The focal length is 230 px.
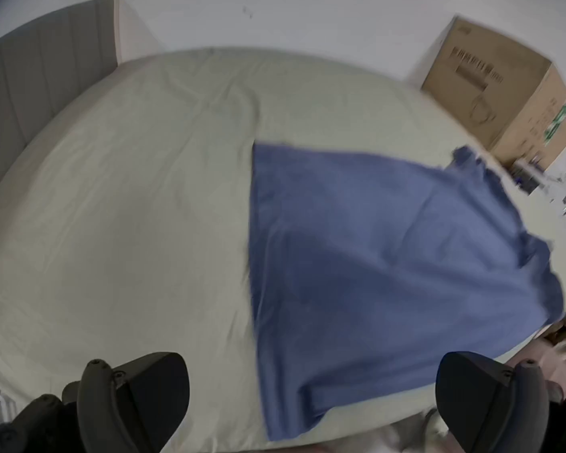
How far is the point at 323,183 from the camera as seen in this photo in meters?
0.29

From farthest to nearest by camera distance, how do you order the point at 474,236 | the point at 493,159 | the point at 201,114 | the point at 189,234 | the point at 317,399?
1. the point at 493,159
2. the point at 201,114
3. the point at 474,236
4. the point at 189,234
5. the point at 317,399

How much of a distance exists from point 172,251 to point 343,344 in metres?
0.19

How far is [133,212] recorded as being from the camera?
236 mm

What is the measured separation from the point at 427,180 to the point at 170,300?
0.42 metres

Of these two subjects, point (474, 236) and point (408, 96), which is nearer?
point (474, 236)

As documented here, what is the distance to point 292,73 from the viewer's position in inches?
23.34

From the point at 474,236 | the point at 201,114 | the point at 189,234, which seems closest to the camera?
the point at 189,234

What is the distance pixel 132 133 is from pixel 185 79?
0.911 ft

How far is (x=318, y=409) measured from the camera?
0.467 ft

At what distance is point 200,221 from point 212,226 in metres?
0.02

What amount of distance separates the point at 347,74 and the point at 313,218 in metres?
0.74

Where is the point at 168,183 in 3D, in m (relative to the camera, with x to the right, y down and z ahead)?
(-0.144, -0.055, 0.266)

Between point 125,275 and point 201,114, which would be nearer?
point 125,275

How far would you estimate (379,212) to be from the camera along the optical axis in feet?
0.91

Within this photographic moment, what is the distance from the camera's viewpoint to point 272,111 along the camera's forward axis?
406mm

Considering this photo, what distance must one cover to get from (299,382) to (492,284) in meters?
0.32

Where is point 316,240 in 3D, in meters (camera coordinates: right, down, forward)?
(0.036, 0.014, 0.240)

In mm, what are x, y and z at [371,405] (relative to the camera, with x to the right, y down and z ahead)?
(74, 158, 148)

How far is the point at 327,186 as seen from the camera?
29.1cm

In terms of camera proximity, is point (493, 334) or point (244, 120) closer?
point (493, 334)

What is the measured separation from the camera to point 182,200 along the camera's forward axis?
253 mm

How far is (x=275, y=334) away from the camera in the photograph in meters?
0.18
